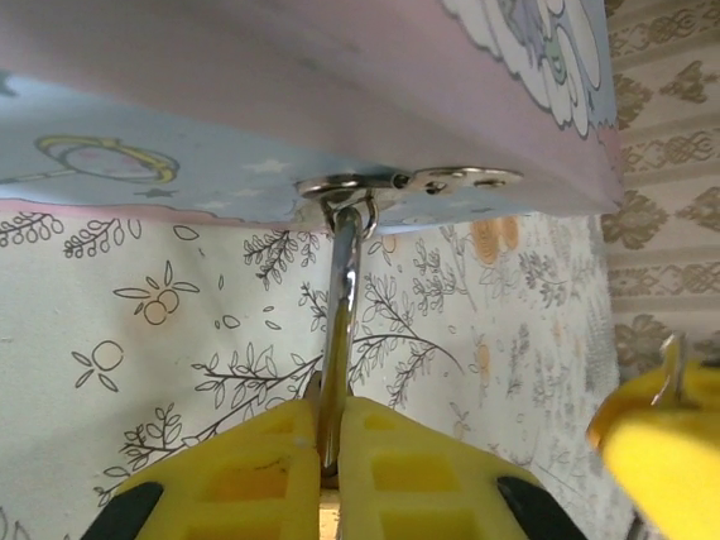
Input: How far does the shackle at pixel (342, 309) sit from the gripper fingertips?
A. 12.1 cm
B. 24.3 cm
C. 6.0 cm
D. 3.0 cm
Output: D.
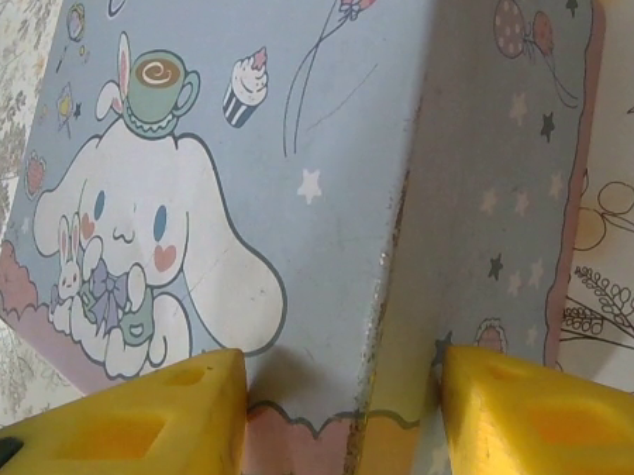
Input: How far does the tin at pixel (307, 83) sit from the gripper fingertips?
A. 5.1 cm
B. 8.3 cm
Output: A.
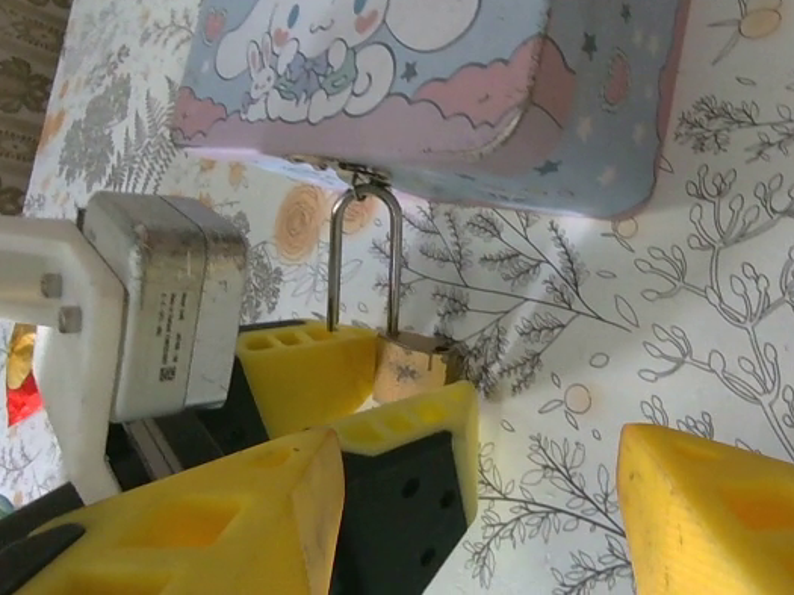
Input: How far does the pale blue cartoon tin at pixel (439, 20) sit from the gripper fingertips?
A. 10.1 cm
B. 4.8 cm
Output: A.
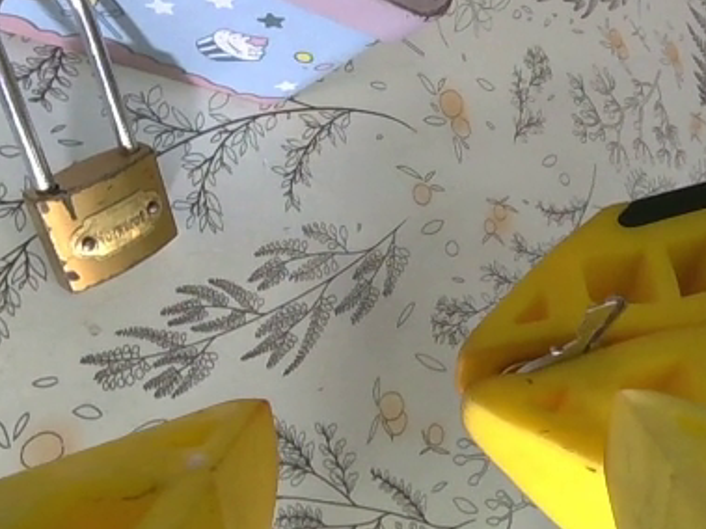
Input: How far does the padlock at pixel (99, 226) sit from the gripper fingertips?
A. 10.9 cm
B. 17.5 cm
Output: A.
